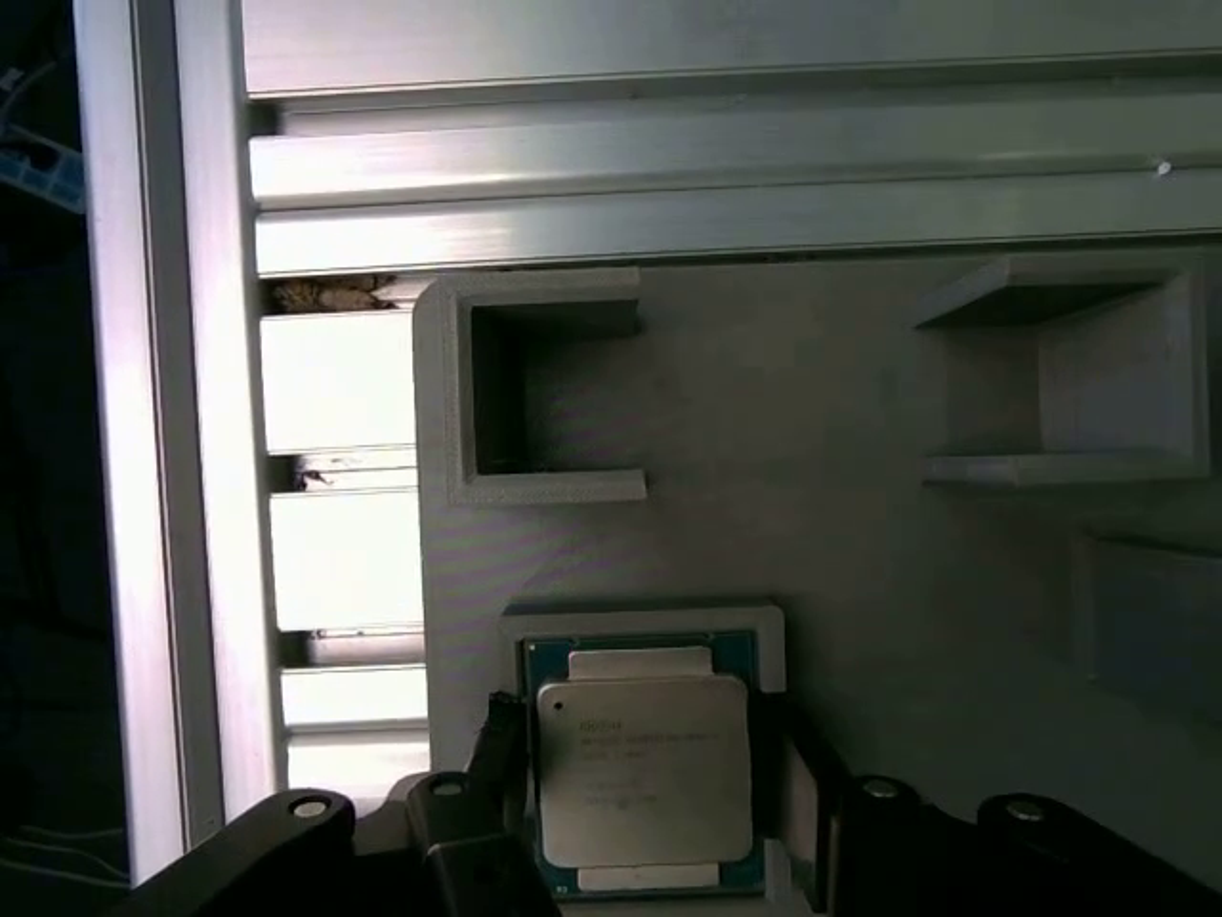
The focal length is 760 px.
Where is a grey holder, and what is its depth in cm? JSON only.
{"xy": [1075, 352], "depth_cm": 14.9}
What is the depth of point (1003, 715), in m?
0.164
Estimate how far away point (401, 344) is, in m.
0.170
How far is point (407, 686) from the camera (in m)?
0.172
